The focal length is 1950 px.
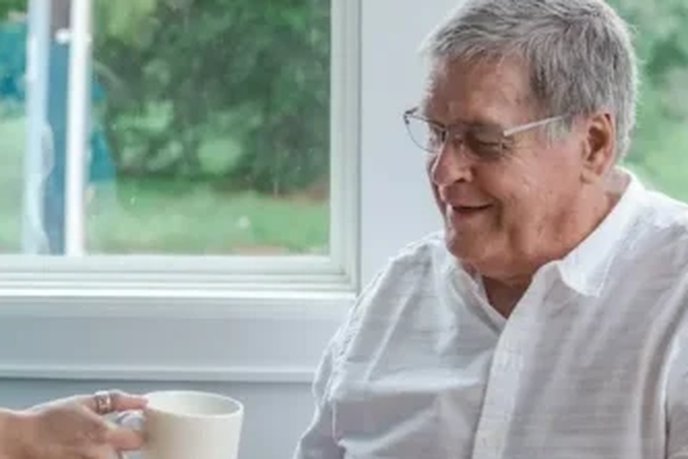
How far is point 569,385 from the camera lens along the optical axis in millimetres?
2271

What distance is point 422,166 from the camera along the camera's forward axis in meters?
2.92

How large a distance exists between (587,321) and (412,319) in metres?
0.25

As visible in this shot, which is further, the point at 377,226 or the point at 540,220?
the point at 377,226

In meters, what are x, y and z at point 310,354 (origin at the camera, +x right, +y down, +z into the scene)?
(-0.05, 0.19, 2.93)

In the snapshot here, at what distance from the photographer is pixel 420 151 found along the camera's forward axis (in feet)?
9.55

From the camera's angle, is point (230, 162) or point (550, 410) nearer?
point (550, 410)

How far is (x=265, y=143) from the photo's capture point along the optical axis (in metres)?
3.09

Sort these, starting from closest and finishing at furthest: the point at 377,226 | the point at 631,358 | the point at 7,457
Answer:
the point at 7,457, the point at 631,358, the point at 377,226

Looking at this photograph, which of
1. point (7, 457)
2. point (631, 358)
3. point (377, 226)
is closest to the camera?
point (7, 457)

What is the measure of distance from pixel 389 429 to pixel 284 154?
2.64 ft

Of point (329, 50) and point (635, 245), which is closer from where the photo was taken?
point (635, 245)

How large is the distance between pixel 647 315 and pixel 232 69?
1.04 m

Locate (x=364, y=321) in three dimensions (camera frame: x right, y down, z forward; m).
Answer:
(0.03, 0.12, 2.47)

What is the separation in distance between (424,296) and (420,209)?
496 millimetres

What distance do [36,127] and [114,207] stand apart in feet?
0.59

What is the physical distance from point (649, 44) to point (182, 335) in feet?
2.81

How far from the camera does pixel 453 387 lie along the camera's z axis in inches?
91.9

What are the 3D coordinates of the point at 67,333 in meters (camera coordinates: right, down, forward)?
(-0.42, 0.16, 2.95)

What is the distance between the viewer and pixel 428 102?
2324 millimetres

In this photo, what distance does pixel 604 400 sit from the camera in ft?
7.39

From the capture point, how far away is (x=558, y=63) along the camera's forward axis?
2.29 m

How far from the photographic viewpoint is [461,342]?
237 centimetres
